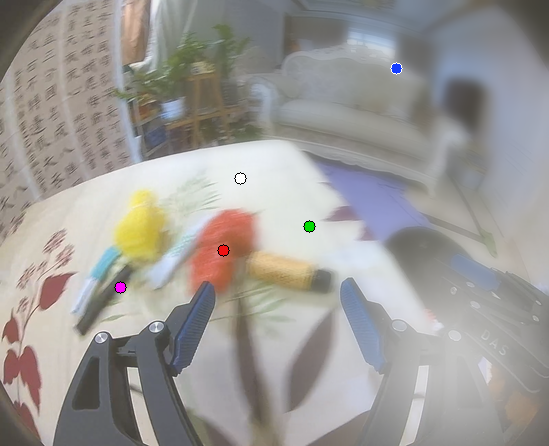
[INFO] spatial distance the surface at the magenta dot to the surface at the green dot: 21.2 cm.
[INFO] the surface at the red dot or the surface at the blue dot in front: The surface at the red dot.
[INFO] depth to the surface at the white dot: 30.0 cm.
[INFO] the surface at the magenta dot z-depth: 16.2 cm.
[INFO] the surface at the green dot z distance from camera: 23.0 cm.
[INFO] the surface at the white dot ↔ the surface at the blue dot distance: 238.2 cm.
